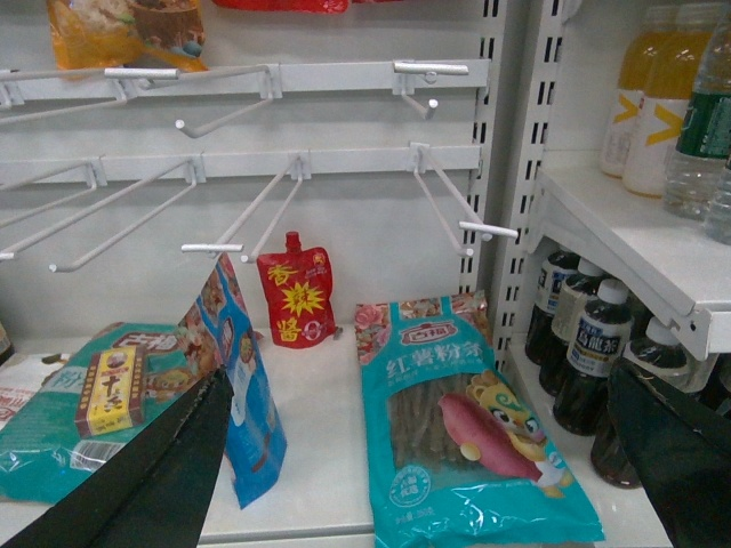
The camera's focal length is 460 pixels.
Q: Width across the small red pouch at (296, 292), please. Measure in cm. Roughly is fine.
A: About 10 cm across.
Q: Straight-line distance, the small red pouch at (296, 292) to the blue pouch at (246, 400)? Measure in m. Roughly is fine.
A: Somewhere around 0.23 m.
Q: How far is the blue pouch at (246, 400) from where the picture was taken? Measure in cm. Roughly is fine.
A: Maybe 44 cm.
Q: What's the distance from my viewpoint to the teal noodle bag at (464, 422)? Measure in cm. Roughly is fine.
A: It's roughly 48 cm from the lens.
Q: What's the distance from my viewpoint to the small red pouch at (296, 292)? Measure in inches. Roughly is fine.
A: Looks like 25 in.
